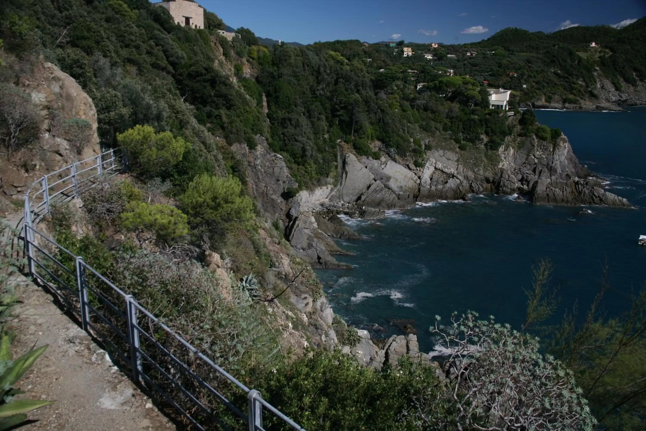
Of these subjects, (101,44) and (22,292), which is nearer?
(22,292)

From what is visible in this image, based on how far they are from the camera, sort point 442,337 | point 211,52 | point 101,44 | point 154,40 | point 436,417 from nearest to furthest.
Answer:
point 436,417 < point 442,337 < point 101,44 < point 154,40 < point 211,52

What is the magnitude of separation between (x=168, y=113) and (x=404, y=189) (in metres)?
29.3

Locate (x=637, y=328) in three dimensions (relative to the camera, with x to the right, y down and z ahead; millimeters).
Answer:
(9731, 3510, 14742)

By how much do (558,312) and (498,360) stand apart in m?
23.5

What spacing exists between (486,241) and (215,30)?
3742 cm

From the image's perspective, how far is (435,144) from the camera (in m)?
55.3

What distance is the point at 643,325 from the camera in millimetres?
13648

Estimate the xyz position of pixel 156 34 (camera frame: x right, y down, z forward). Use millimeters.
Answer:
(-14077, -15354, 40344)

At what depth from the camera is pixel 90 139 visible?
16125 millimetres

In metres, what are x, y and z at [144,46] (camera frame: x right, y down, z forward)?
(-13.58, -12.80, 36.16)

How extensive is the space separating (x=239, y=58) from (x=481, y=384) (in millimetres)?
51805

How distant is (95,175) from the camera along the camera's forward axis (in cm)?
1457

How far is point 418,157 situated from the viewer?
51938 millimetres

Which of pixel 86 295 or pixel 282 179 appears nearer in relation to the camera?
pixel 86 295

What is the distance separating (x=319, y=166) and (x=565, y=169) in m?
27.8

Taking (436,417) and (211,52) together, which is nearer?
(436,417)

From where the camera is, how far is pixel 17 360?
4.66m

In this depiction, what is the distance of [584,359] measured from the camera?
14.9 metres

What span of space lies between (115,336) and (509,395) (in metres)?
4.94

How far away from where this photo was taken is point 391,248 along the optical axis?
117 ft

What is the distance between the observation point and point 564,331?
49.8 ft

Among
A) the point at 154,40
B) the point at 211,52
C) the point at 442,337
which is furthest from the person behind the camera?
the point at 211,52
